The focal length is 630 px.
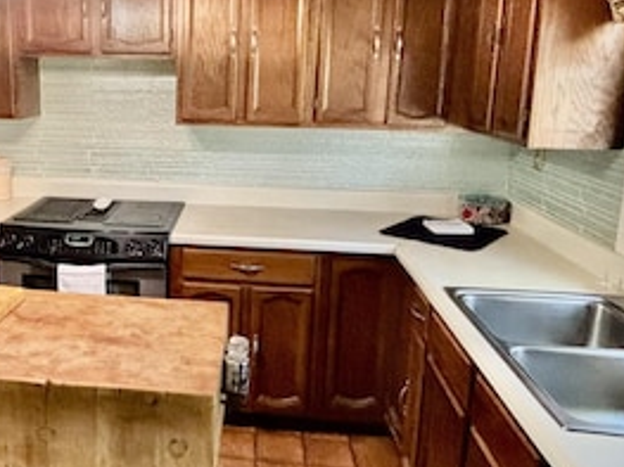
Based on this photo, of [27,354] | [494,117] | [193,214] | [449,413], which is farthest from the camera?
[193,214]

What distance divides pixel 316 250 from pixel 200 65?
1040mm

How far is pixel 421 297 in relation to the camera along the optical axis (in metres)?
2.57

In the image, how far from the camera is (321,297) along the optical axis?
9.59ft

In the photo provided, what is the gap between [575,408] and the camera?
2.03 meters

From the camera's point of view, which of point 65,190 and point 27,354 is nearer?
point 27,354

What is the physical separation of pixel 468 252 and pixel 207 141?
1.38 metres

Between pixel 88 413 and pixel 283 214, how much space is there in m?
1.88

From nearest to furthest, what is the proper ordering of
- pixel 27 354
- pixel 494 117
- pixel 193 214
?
pixel 27 354 < pixel 494 117 < pixel 193 214

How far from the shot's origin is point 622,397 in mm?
2043

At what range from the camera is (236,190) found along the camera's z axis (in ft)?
11.1

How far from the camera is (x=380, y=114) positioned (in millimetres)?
3114

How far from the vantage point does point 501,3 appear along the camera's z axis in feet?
8.46

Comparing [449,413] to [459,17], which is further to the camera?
[459,17]

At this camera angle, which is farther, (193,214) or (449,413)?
(193,214)

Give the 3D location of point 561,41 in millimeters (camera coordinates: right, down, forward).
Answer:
(790, -660, 2343)

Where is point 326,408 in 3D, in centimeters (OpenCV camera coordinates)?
(2, 78, 306)

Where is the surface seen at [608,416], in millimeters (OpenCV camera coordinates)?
(759, 482, 2030)

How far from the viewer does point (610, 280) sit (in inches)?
99.6

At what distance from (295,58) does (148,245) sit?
44.3 inches

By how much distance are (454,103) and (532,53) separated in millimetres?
705

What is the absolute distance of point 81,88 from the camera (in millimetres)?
3190

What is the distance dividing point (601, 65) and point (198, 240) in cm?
163
